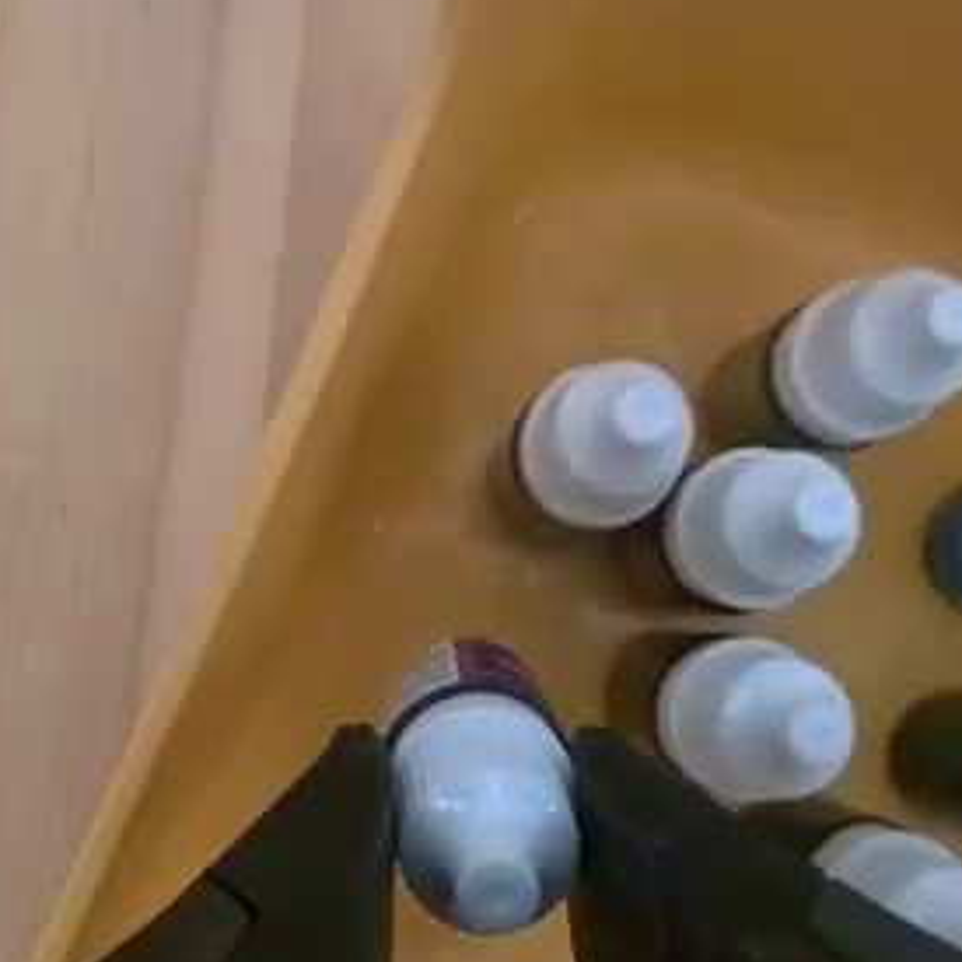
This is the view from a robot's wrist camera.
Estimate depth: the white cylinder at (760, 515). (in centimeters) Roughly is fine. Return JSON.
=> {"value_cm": 12}
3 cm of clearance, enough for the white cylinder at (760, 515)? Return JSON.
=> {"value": true}
